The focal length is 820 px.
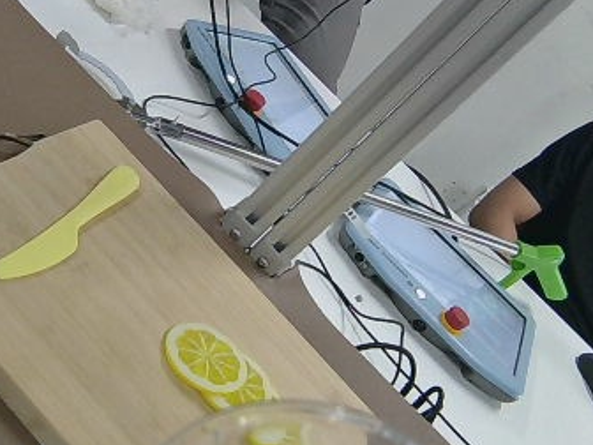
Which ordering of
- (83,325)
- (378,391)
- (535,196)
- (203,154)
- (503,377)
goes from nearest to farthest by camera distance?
1. (83,325)
2. (378,391)
3. (203,154)
4. (503,377)
5. (535,196)

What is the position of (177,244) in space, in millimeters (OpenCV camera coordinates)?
(-89, 17, 604)

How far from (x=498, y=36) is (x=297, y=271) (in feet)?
0.842

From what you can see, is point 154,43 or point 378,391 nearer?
point 378,391

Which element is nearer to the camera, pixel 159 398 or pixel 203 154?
pixel 159 398

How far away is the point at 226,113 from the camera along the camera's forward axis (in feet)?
3.408

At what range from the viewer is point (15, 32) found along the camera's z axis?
669 millimetres

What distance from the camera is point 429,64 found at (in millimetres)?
581

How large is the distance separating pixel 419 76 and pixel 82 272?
0.271 m

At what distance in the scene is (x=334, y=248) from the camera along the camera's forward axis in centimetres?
102.2

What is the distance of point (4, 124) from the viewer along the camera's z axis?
587 mm

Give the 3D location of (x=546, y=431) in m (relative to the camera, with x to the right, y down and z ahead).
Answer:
(0.314, 0.264, 1.086)

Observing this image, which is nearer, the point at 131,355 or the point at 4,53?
the point at 131,355

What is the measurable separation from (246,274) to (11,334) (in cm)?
23.8

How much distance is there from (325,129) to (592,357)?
2.771ft

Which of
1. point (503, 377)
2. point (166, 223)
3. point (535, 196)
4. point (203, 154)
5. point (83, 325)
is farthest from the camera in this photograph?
point (535, 196)

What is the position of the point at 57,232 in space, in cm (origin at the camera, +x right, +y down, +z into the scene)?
(-15.6, 0.7, 52.1)

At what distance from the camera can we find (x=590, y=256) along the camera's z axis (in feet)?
5.419

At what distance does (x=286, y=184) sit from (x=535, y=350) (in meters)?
0.707

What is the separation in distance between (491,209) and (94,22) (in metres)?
0.967

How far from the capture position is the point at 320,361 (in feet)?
2.079

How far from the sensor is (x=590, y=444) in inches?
45.28

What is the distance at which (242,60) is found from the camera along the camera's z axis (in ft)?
3.700
